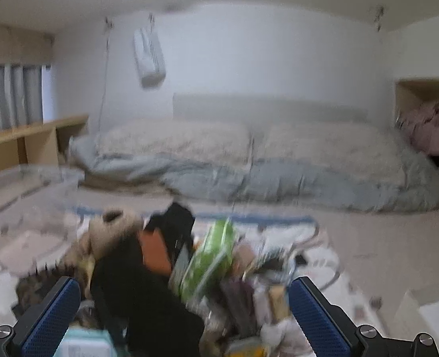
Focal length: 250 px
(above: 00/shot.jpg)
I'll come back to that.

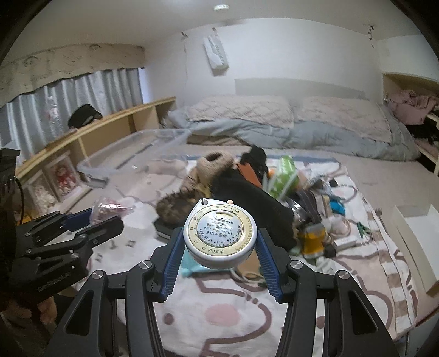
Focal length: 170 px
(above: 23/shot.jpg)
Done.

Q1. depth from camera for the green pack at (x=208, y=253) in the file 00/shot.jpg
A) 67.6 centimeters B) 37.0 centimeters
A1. B

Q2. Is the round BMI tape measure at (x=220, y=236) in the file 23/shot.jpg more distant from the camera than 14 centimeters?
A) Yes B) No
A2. B

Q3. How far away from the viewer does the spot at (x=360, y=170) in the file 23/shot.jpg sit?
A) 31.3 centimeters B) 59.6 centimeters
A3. B

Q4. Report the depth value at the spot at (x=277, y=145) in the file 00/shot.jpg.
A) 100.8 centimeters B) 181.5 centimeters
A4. A

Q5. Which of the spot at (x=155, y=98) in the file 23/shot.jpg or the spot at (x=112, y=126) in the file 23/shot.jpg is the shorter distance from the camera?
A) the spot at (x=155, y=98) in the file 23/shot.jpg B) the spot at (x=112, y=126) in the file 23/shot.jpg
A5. B

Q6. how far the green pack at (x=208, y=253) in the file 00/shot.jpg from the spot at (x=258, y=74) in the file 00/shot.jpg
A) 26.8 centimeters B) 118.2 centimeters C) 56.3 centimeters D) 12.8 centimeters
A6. B

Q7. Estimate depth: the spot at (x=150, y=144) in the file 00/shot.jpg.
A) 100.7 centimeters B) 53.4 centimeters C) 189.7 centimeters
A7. A

